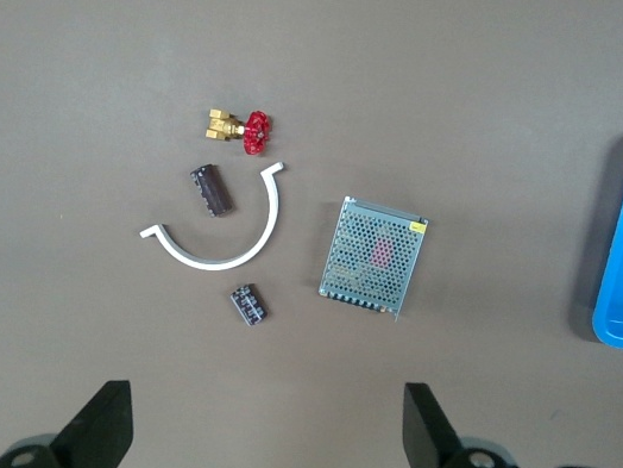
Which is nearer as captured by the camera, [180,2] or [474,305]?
[180,2]

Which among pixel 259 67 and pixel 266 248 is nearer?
pixel 259 67

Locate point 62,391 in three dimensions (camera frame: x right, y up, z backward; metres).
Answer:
(-0.351, -0.221, -0.632)

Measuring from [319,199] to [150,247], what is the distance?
0.229 meters

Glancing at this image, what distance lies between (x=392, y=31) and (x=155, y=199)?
358mm

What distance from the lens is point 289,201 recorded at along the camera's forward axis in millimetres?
582

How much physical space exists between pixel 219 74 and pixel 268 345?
13.89 inches

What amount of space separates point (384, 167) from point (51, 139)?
42.4 centimetres

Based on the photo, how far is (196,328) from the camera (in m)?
0.613

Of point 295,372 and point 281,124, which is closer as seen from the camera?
point 281,124

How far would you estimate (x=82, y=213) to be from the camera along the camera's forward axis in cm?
59.1

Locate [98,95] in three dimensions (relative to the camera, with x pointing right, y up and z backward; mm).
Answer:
(-267, 173, -565)

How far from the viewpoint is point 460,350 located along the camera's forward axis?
0.609m

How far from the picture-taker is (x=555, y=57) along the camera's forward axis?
547mm

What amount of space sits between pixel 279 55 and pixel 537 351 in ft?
1.639

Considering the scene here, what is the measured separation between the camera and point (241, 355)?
0.618 metres

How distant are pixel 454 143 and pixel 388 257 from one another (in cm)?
16.1

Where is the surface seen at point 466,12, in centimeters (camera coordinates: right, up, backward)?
(18.1, 25.8, -54.0)

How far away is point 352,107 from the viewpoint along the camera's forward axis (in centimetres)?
56.1

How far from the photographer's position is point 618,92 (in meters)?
0.551

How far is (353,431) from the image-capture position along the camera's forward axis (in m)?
0.632
